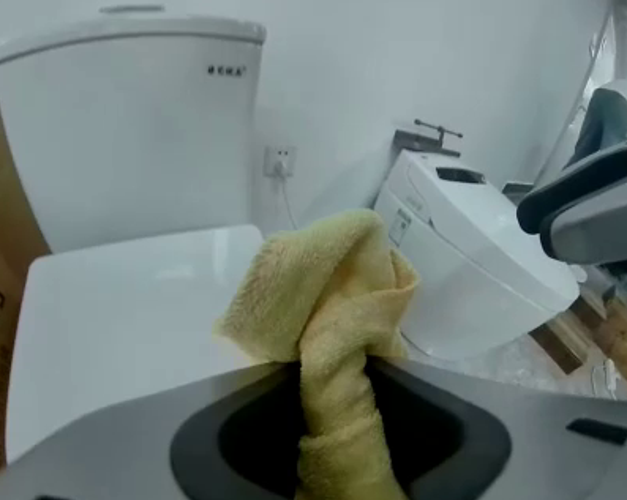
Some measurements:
(1) Give the pixel coordinates of any lid. Return JSON.
Solution: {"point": [125, 314]}
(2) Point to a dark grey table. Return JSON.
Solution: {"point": null}
(3) Give a pixel on the yellow cloth, and its distance along the optical axis in cm. Return JSON.
Solution: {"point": [335, 361], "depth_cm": 9.2}
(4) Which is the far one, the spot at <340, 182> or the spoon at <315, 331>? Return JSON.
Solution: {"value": null}
